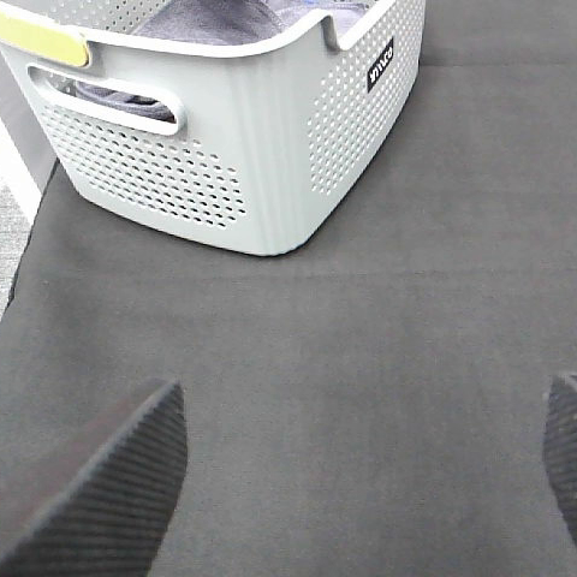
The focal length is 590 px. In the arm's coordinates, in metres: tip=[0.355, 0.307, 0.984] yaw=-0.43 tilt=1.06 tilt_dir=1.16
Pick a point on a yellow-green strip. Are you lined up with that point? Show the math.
Yellow-green strip: pixel (35, 33)
Where the gripper would land, going straight down: below the picture
Offset right in the picture ≈ -0.202 m
Offset up in the picture ≈ 0.288 m
Picture right, in the arm's axes = (cos(yaw), sin(yaw)) = (cos(-0.43), sin(-0.43)) = (0.909, -0.417)
Picture up, in the arm's axes = (-sin(yaw), cos(yaw)) = (0.417, 0.909)
Move = offset right × picture right + offset up × picture up = -0.202 × (0.909, -0.417) + 0.288 × (0.417, 0.909) = (-0.064, 0.346) m
Target = tip + move = (0.355, 0.307) + (-0.064, 0.346) = (0.291, 0.653) m
Distance to move = √((-0.064)² + 0.346²) = 0.352 m
Lined up (within 0.02 m)? 0.352 ≥ 0.02, so no
